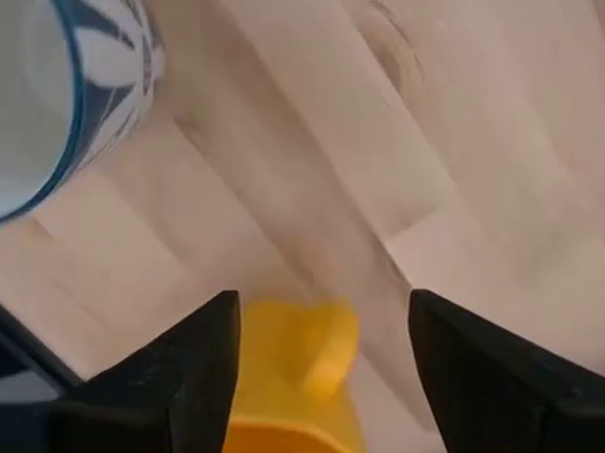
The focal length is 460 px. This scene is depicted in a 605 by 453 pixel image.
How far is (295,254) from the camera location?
0.234m

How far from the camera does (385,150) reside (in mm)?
215

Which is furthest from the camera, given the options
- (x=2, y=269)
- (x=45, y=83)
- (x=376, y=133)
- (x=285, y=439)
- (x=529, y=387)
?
(x=2, y=269)

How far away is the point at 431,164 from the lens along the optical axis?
0.217 m

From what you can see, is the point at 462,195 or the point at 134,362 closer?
the point at 134,362

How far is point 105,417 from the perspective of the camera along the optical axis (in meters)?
0.042

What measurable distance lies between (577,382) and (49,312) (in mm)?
257

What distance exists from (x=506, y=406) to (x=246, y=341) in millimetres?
143

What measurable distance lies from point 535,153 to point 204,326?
0.627 feet

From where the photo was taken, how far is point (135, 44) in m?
0.144

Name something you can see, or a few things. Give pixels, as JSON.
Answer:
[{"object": "orange mug", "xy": [278, 429]}]

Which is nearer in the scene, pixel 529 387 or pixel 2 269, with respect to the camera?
pixel 529 387

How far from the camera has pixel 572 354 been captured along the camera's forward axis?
25.5 cm

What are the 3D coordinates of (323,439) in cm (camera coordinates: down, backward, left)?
(7.4, -15.7, -0.7)

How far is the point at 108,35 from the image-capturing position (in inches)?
4.81

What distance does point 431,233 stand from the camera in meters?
0.229

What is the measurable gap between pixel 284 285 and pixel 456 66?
0.134 meters

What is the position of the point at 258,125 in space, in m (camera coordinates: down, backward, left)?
(-0.047, -0.211, 0.020)
